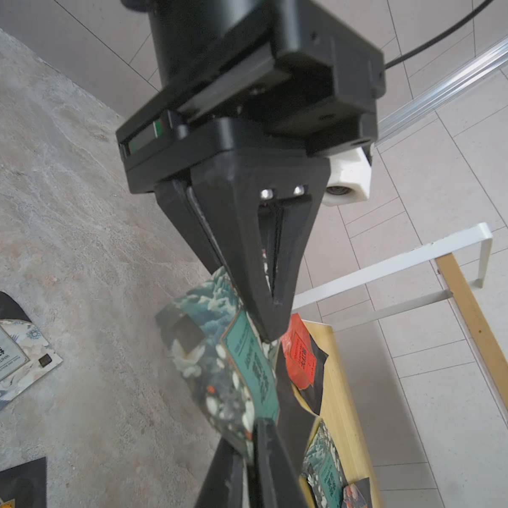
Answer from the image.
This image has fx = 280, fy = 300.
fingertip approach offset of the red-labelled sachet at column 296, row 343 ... 7.4 inches
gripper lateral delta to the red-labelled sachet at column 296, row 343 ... Right: 2.0 inches
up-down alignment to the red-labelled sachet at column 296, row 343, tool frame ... Down: 4.9 inches
